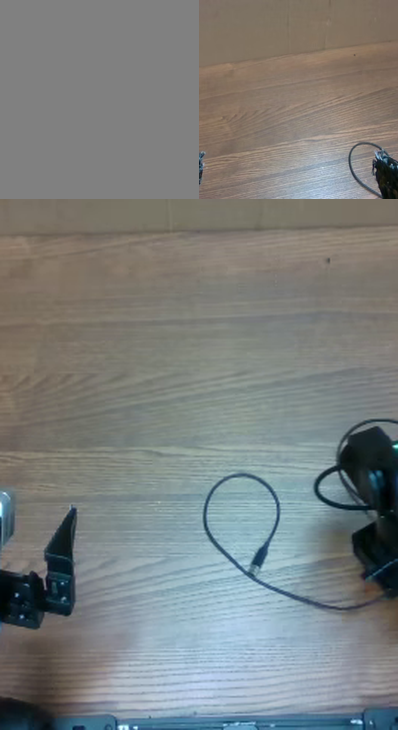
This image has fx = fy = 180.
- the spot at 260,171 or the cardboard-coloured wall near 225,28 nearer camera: spot at 260,171
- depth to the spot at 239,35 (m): 0.614
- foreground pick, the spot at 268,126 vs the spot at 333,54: spot at 268,126
